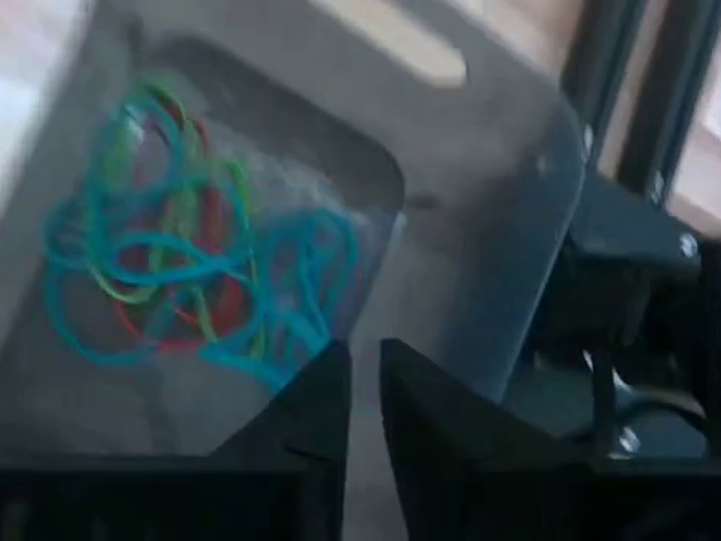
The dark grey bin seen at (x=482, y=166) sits 23.7 cm from the camera.
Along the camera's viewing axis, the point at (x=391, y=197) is 21.7 cm out.
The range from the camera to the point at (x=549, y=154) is 22.7 cm.
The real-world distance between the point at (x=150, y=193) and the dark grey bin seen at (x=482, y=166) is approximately 15.1 cm.
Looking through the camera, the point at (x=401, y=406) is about 8.7 cm away.
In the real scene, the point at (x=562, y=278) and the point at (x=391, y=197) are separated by 7.7 cm, point to point.
